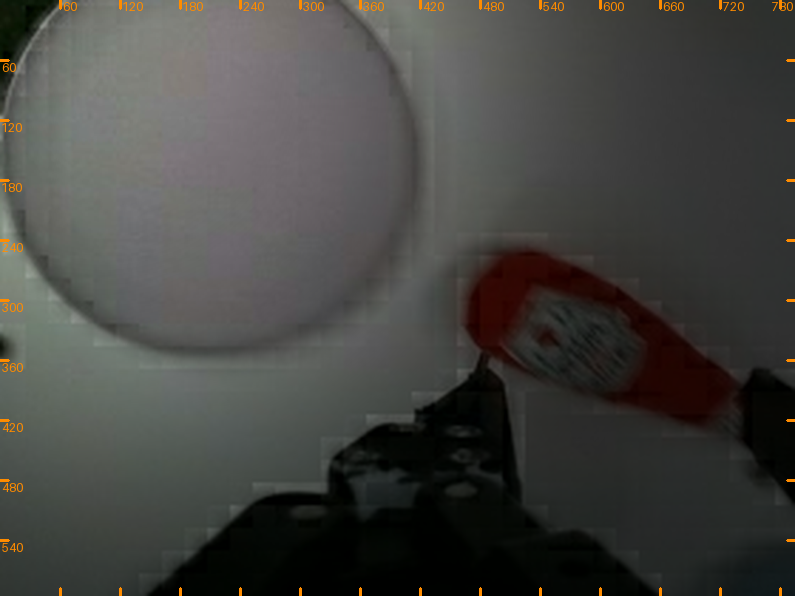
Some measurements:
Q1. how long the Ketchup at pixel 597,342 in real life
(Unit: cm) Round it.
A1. around 16 cm

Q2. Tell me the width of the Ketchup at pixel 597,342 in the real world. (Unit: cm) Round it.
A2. That'd be about 6 cm.

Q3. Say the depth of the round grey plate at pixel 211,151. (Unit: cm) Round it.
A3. It's 50 cm away.

